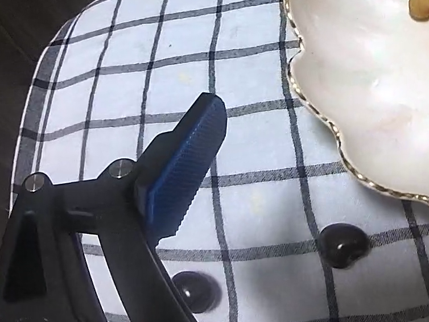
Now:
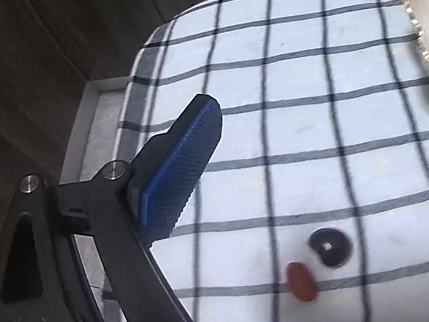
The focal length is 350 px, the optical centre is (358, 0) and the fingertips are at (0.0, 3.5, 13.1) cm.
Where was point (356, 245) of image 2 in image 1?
[226, 292]
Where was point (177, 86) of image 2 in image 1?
[69, 91]
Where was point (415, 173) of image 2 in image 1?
[295, 218]
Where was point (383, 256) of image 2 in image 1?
[254, 309]
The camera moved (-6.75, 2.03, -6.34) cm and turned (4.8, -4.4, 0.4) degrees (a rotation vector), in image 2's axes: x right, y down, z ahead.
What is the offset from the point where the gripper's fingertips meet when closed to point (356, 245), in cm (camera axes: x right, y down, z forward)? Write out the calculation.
In image 1: (226, 292)
Lens distortion: too large to triangulate
Depth by eye ≈ 19.9 cm
Right of the camera ≈ -0.1 cm
Down from the camera ≈ 17.0 cm
Offset = (right, down, depth) − fingertips = (-0.1, 17.0, 19.9) − (0.0, 3.5, 13.1) = (-0.1, 13.5, 6.8) cm
Would the fingertips close on that exact spot? no
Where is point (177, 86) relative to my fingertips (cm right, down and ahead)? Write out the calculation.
In image 1: (69, 91)
Lens distortion: too large to triangulate
Depth by eye ≈ 31.0 cm
Right of the camera ≈ -18.2 cm
Down from the camera ≈ 8.7 cm
Offset = (right, down, depth) − fingertips = (-18.2, 8.7, 31.0) − (0.0, 3.5, 13.1) = (-18.2, 5.2, 17.9) cm
Would the fingertips close on that exact spot? no
